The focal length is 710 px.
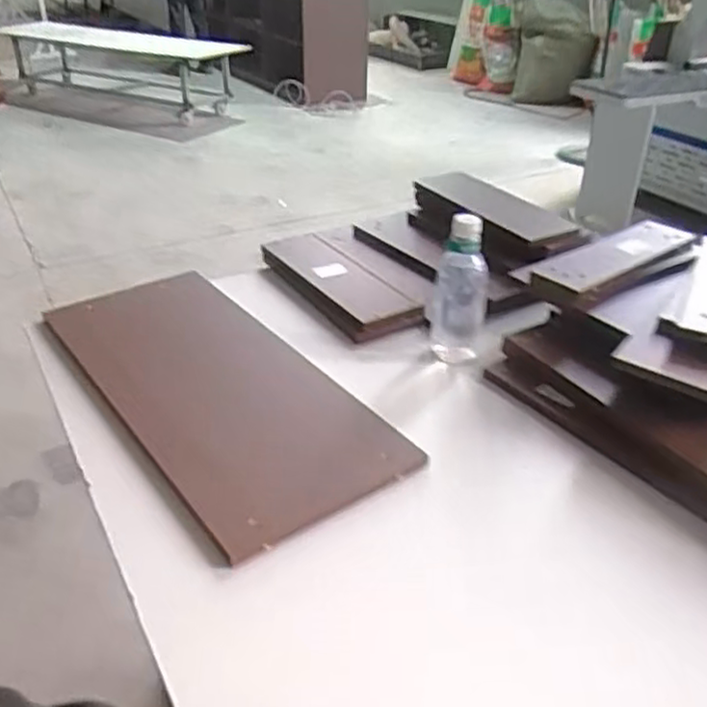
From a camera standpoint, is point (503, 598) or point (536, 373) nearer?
point (503, 598)

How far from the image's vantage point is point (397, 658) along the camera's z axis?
0.776 meters

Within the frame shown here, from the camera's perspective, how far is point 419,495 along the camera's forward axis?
3.080 feet

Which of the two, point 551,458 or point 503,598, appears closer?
point 503,598

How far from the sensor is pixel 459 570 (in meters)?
0.841

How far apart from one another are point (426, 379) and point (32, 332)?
70.2cm

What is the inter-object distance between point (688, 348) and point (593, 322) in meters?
0.165

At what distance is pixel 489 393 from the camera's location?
114.0 centimetres

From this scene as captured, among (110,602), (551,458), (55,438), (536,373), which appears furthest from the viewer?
(55,438)

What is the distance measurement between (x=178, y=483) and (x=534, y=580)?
0.460 m

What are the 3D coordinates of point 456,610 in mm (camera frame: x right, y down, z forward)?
(116, 291, 802)

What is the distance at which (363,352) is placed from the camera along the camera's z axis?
1.248 metres

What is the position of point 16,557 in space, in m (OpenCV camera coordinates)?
(-0.936, 0.566, 1.967)

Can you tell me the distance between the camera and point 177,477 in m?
0.935

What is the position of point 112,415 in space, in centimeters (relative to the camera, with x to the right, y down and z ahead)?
(-35.4, 9.1, 103.8)

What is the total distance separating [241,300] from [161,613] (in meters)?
0.682

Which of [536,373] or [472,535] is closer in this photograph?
[472,535]

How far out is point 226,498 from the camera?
2.962ft

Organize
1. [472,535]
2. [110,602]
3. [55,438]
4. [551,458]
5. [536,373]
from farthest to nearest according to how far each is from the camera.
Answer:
[55,438] > [110,602] > [536,373] > [551,458] > [472,535]

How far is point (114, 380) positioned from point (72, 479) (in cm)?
110.4

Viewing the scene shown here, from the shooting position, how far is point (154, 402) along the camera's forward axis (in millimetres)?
1133

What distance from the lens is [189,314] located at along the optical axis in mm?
1322

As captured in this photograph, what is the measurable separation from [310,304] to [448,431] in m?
0.425
